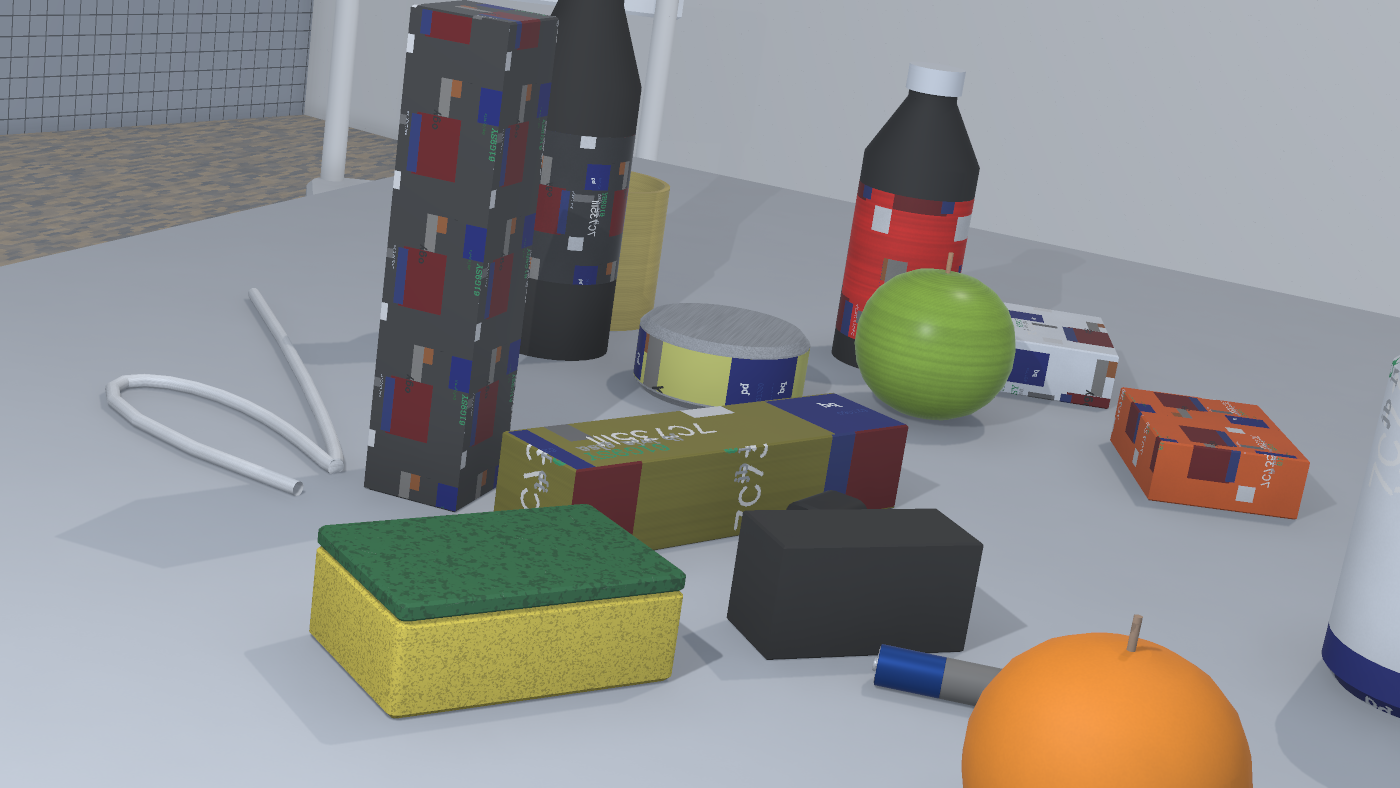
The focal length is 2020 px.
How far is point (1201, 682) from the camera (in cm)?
55.3
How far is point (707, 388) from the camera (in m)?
0.96
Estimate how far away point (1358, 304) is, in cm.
397.0
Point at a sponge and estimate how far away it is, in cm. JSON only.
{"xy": [493, 607], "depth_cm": 62.3}
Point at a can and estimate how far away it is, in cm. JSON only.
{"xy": [718, 356], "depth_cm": 96.0}
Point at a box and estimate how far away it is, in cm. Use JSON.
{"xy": [852, 582], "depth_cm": 70.3}
